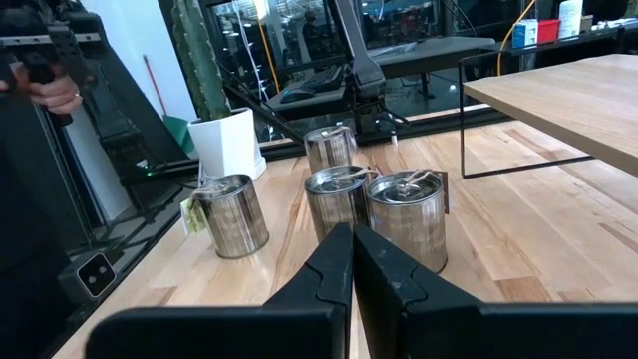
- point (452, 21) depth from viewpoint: 211.9 centimeters
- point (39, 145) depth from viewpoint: 196.6 centimeters
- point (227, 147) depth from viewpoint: 60.1 centimeters
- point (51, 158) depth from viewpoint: 198.9 centimeters
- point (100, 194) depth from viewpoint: 235.6 centimeters
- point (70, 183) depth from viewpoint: 206.9 centimeters
